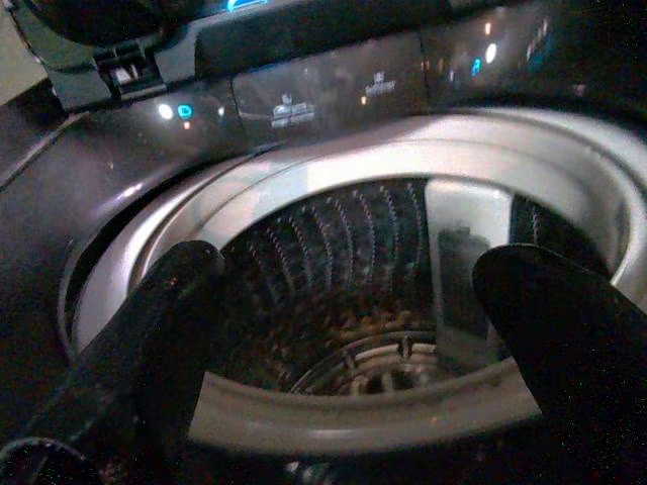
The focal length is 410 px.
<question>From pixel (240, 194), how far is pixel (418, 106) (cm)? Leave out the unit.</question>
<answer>20.7</answer>
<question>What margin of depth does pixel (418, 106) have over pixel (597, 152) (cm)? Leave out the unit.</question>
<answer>5.9</answer>
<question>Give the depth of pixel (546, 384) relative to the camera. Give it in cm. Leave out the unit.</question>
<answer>7.6</answer>
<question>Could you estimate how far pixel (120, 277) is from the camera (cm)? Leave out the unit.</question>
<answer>31.1</answer>
